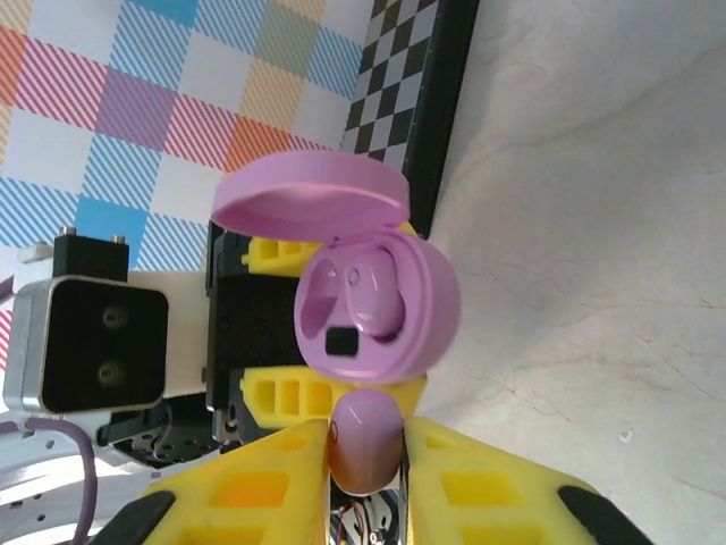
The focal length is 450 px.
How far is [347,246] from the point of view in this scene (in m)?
0.125

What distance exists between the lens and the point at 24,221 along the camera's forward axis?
580 mm

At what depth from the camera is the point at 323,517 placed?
78 millimetres

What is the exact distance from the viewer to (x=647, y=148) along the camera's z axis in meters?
0.298

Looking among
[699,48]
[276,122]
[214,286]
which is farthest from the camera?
[276,122]

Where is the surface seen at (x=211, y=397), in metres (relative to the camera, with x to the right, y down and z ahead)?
(-0.056, 0.047, 0.170)

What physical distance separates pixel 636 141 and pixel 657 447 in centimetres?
20.0

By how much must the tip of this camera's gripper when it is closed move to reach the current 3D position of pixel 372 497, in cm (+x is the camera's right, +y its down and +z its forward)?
(1.4, 19.9, 37.2)

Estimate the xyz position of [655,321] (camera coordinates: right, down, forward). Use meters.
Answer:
(0.184, 0.030, 0.274)

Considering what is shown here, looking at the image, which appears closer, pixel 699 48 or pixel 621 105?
pixel 699 48

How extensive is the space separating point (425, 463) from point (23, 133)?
0.686 meters

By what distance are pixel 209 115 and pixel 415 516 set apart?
68.6 cm

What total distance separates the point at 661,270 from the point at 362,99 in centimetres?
42.9

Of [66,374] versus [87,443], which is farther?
[87,443]

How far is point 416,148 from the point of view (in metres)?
0.465

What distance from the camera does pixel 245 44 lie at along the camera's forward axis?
0.653m

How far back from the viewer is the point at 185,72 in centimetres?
62.6

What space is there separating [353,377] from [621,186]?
281 millimetres

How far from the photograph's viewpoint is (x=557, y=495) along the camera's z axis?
2.39 inches

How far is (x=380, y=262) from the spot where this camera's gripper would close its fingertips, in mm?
40

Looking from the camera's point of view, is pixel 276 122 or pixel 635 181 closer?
pixel 635 181

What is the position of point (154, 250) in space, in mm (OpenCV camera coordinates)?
(-302, -35, 661)

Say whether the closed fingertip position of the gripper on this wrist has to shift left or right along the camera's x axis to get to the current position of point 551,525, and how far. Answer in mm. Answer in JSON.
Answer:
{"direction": "right", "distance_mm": 23}

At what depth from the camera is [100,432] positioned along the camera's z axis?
0.867 ft

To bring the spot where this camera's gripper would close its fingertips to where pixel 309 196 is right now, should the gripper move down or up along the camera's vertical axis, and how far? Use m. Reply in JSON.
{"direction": "up", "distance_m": 0.052}

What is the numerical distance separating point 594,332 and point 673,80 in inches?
6.87

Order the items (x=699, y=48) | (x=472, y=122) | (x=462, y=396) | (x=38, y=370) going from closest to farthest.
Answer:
(x=38, y=370), (x=699, y=48), (x=462, y=396), (x=472, y=122)
